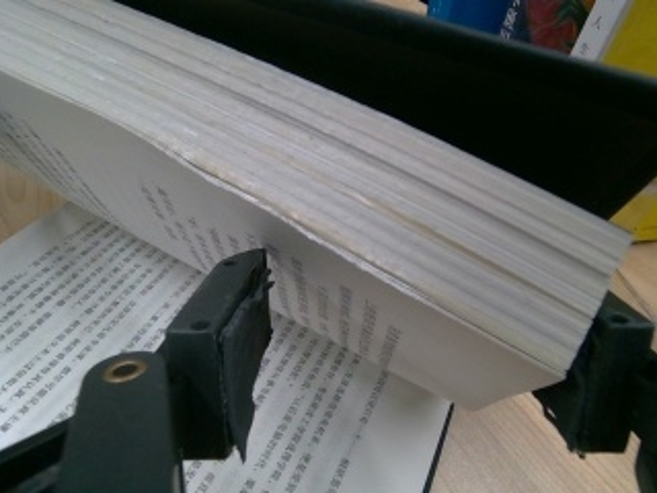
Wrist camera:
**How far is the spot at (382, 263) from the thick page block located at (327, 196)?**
19 mm.

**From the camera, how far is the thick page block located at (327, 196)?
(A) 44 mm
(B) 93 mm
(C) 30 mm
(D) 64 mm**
(B) 93 mm

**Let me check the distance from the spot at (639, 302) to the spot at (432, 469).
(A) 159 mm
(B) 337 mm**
(A) 159 mm

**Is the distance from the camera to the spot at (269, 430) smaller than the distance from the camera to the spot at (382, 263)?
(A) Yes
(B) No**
(B) No

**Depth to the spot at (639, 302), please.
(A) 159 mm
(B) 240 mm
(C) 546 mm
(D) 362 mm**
(B) 240 mm

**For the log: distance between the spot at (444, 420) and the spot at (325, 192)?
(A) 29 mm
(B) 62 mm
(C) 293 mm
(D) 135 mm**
(D) 135 mm

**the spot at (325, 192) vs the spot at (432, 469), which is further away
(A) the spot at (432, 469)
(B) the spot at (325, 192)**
(A) the spot at (432, 469)

